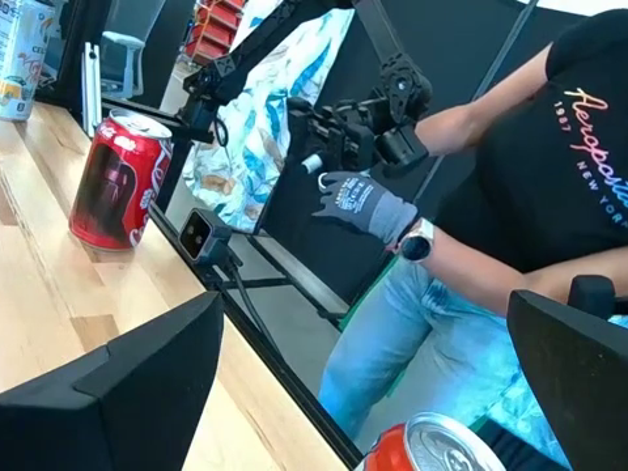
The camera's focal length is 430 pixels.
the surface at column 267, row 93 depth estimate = 226 centimetres
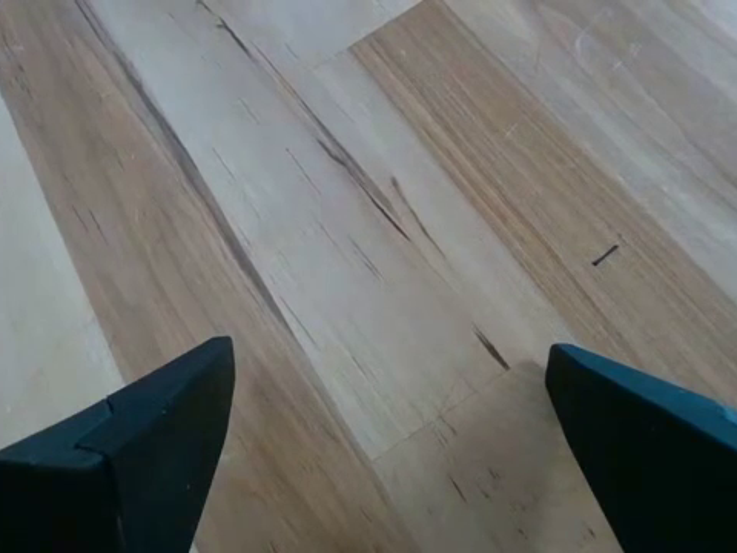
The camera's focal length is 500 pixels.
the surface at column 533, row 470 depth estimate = 11 centimetres
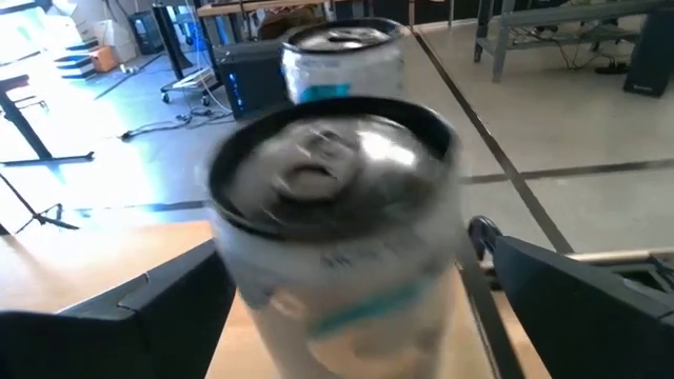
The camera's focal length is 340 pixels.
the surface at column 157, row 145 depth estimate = 270 centimetres
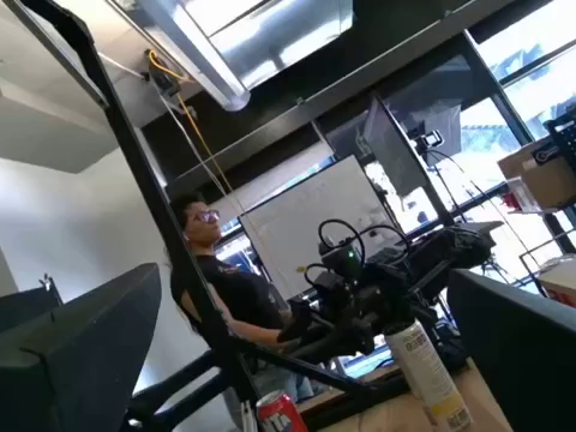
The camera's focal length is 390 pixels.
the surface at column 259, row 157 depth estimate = 338 centimetres
